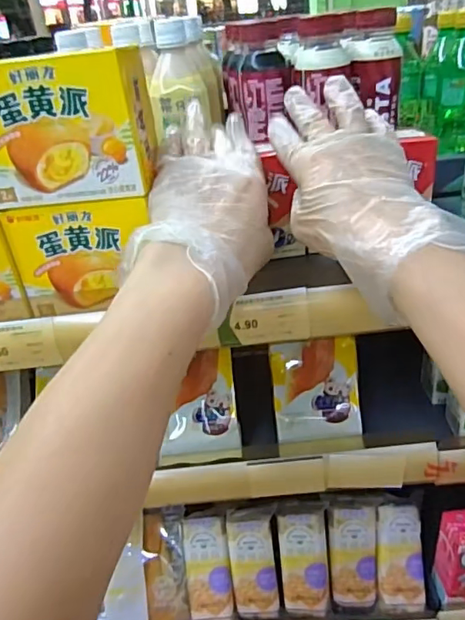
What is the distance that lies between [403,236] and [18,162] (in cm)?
25.0

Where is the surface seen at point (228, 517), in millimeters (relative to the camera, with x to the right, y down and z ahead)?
(-5, 220, 539)

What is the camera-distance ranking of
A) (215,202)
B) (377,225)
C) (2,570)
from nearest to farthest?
(2,570), (377,225), (215,202)

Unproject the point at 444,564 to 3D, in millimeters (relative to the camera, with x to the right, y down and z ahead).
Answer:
(212, 254, 497)

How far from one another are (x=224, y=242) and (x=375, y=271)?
88 mm

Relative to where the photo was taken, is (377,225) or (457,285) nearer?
(457,285)

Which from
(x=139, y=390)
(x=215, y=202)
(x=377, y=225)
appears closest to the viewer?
(x=139, y=390)

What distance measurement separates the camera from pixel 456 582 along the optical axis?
485 millimetres

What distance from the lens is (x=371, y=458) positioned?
46.7cm

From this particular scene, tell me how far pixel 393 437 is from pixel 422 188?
0.222m

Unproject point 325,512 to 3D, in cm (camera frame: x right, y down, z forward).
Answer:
(9.9, 21.5, 53.8)

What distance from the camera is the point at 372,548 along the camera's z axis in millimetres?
530

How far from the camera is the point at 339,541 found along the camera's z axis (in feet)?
1.736

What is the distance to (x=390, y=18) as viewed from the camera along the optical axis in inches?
21.82

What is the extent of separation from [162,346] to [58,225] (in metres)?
0.159

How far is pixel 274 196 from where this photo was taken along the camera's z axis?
43.9cm

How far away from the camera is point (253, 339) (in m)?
0.404

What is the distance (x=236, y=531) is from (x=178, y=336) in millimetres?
337

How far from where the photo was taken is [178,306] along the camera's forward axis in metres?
0.285

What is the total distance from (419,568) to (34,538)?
45.7cm

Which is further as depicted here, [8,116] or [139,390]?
[8,116]

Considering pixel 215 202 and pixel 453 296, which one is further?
pixel 215 202

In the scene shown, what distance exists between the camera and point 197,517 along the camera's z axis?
0.559 m
